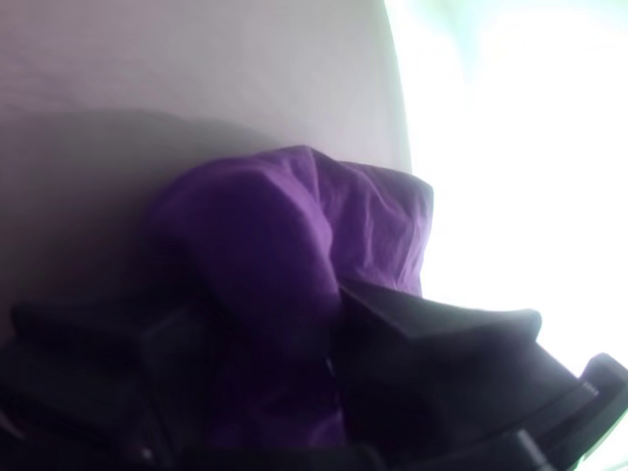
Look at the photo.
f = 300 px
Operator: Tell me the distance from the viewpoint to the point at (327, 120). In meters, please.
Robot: Close to 0.209 m.
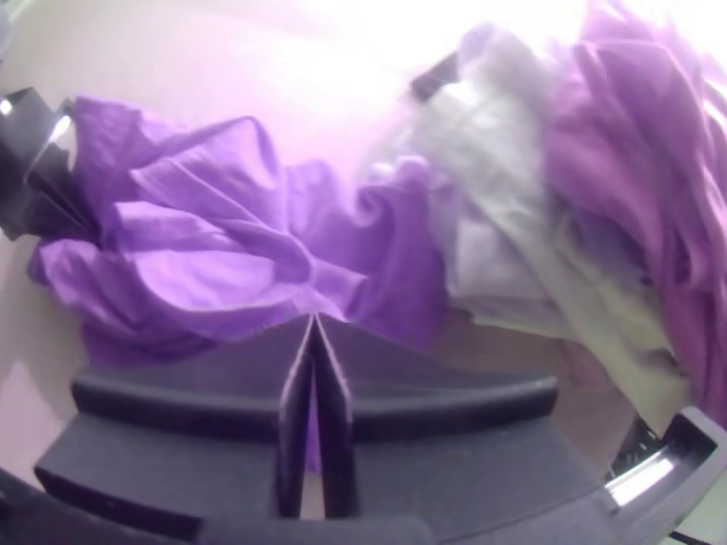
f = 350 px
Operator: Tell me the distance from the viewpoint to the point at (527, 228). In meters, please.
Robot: Close to 0.147 m.
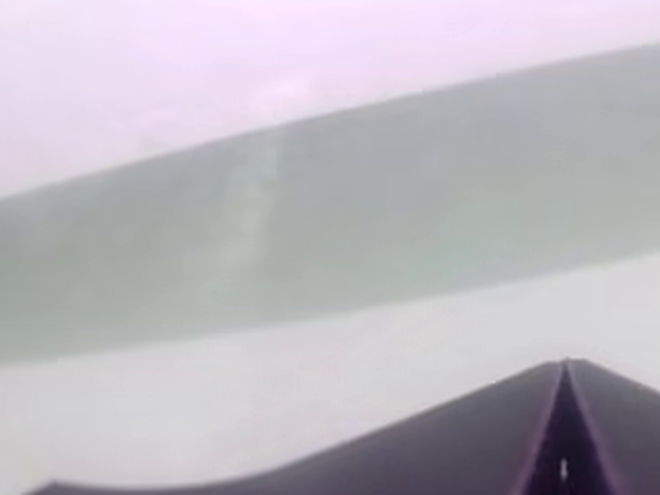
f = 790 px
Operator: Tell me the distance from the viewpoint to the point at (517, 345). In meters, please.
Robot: Close to 0.343 m.
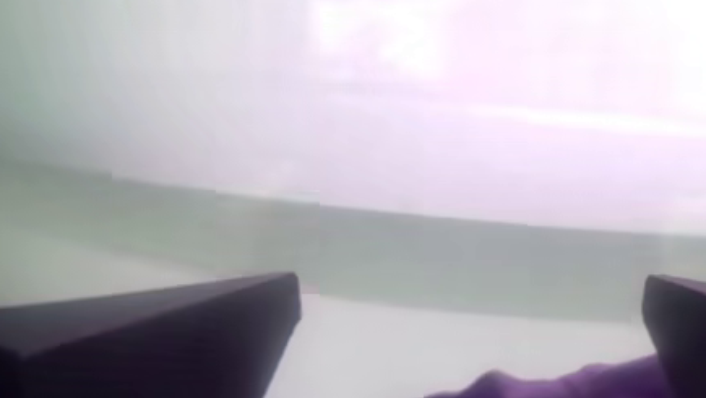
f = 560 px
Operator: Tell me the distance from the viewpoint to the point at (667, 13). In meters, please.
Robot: Close to 0.315 m.
